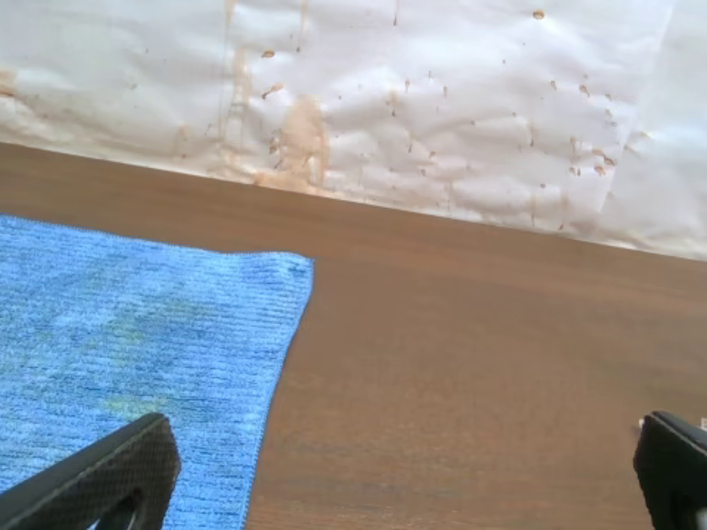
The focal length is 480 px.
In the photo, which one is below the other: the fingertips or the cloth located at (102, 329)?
The fingertips
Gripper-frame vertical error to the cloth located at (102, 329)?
0.116m down
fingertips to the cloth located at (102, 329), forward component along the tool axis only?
0.197m
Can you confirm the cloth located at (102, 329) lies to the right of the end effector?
No
